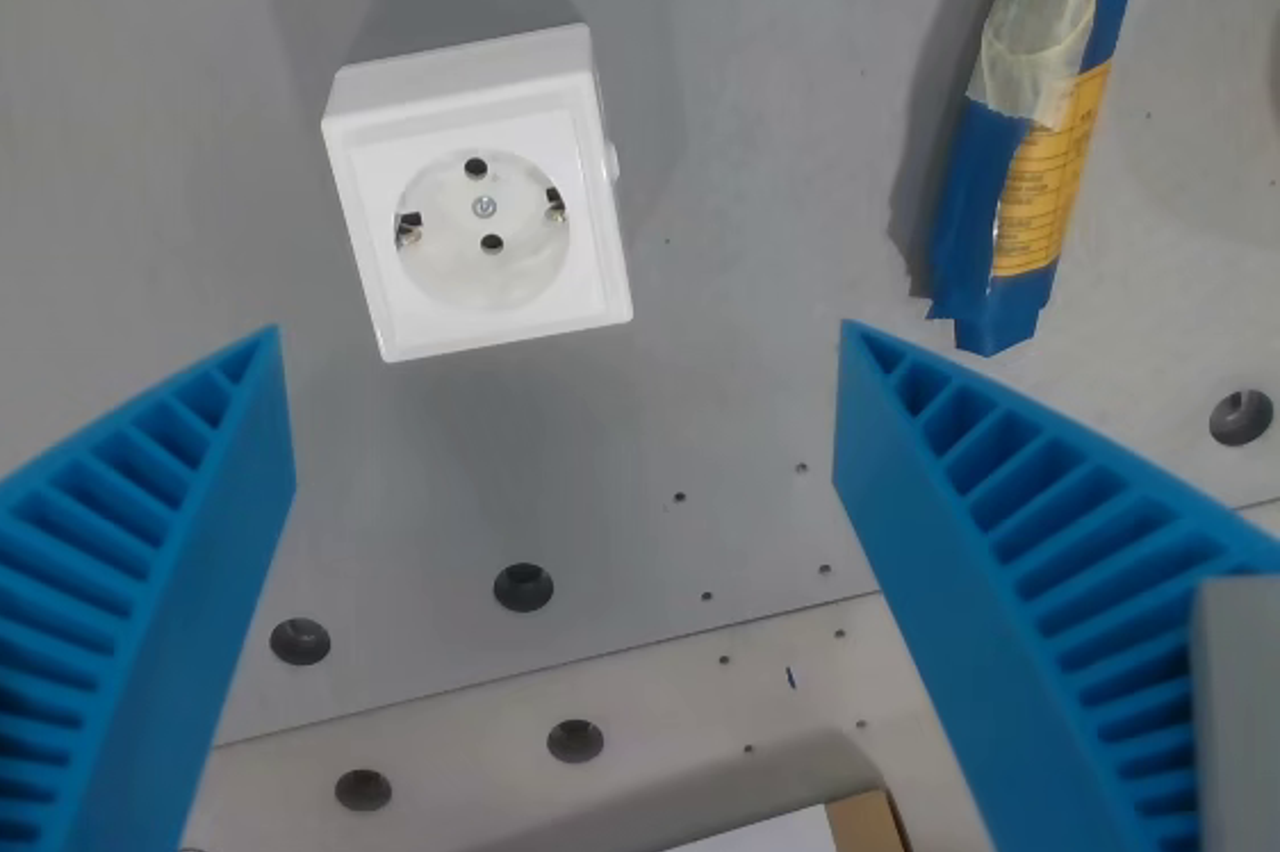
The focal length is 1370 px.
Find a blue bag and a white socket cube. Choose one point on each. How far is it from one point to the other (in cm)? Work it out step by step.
Blue bag: at (1053, 87), depth ≈ 31.4 cm
White socket cube: at (481, 201), depth ≈ 32.8 cm
Difference in the image plane ≈ 13.3 cm
Depth difference = 32.8 - 31.4 = 1.4 cm
Distance = sqrt(difference in the image plane^2 + depth difference^2) = sqrt(13.3^2 + 1.4^2) = 13.4 cm
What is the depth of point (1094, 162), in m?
0.361
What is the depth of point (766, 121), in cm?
35.4
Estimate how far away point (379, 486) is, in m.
0.399
